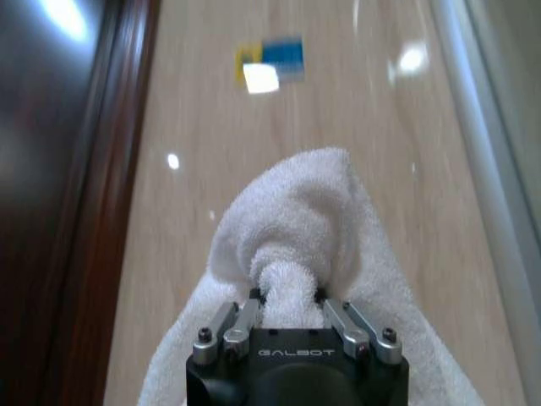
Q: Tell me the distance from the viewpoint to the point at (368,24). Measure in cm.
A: About 38.8cm from the camera.
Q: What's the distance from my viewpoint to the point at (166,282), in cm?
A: That's 31.0cm.
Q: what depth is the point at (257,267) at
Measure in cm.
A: That's 19.0cm.
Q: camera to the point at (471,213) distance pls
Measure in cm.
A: Depth: 30.0cm.
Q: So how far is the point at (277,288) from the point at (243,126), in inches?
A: Looks like 8.8in.
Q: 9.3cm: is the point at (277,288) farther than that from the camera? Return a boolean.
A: True
